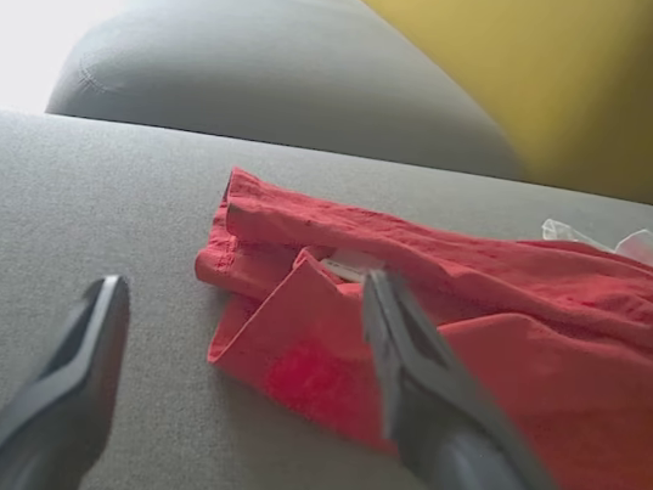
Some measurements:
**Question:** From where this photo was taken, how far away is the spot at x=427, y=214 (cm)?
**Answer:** 42.3

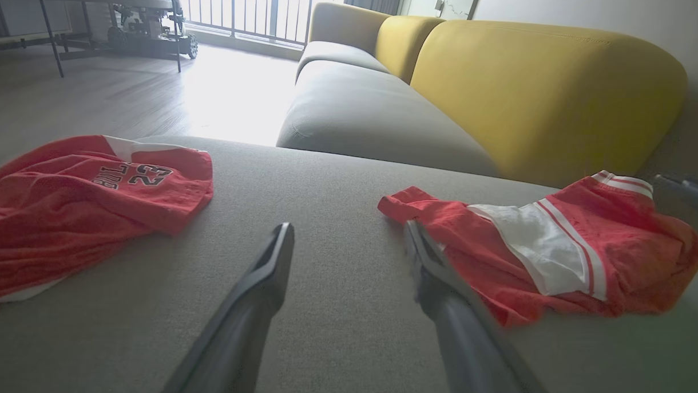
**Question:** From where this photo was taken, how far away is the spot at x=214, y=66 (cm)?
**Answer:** 230.2

